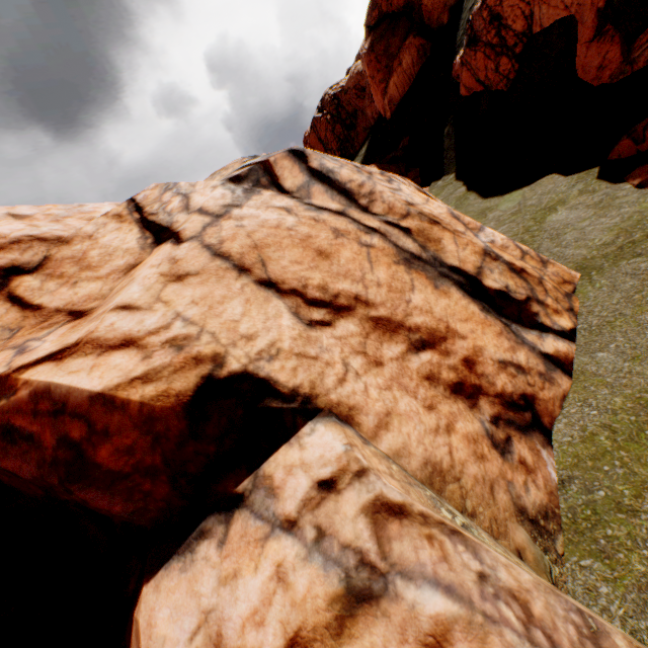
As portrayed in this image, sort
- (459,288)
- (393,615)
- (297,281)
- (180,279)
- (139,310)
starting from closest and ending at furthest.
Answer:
(393,615) < (139,310) < (180,279) < (297,281) < (459,288)

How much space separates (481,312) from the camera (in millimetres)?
6297

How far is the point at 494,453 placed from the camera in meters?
4.74

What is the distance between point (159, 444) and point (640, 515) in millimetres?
5956

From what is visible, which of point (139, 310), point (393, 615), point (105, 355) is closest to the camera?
point (393, 615)

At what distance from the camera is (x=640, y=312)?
6.43m

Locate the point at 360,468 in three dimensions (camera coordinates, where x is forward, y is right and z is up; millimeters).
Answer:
(3057, 349, -1361)

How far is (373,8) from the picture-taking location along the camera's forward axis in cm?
2930

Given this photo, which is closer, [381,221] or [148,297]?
[148,297]

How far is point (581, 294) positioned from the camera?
764cm

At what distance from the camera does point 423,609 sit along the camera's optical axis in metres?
2.23

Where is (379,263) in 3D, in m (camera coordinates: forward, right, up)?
(6.02, 1.03, 1.12)

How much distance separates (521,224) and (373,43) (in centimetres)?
2937

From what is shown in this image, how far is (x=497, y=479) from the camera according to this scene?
14.8 feet

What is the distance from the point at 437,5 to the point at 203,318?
33836 millimetres

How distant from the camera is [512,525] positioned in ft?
13.8

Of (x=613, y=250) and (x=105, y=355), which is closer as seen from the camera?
(x=105, y=355)

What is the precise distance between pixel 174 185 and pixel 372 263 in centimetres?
429

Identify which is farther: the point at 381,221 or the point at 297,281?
the point at 381,221

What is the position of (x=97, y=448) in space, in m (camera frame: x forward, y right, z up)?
(3.28, -2.29, -1.26)

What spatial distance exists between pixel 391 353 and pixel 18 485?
5.27 meters

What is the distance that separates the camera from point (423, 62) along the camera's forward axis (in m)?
28.2

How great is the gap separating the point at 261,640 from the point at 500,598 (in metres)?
1.77
